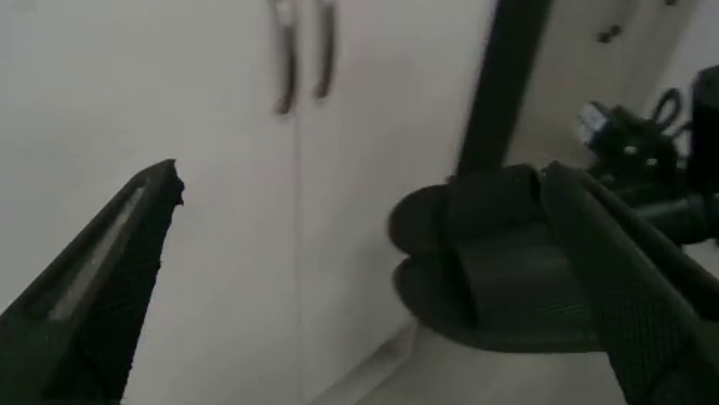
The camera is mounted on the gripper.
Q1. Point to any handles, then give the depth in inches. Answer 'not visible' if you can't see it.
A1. 291,52, 9.9 inches

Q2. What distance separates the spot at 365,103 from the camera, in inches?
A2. Around 12.6 inches.

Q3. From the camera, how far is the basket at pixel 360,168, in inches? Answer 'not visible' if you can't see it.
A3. not visible

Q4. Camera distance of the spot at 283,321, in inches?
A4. Maybe 14.8 inches.

